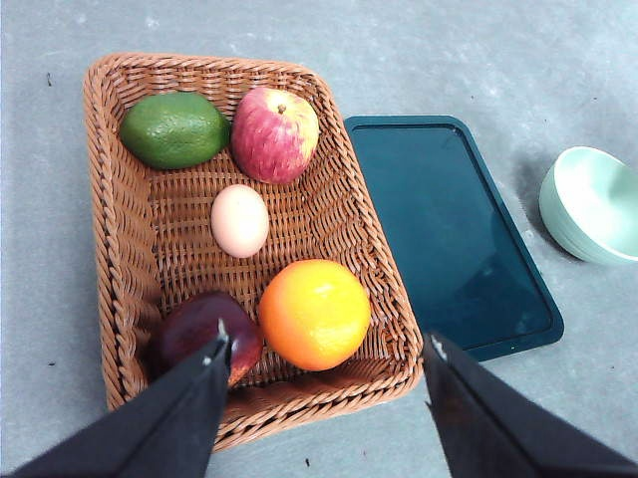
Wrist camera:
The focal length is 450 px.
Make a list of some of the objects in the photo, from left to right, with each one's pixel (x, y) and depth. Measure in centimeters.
- brown wicker basket: [156, 249], 34.6 cm
- green avocado: [176, 129], 34.1 cm
- red apple: [193, 324], 26.8 cm
- pink egg: [239, 215], 33.6 cm
- red apple: [275, 132], 34.7 cm
- orange fruit: [315, 314], 29.3 cm
- dark blue tray: [469, 275], 43.4 cm
- light green bowl: [588, 199], 55.1 cm

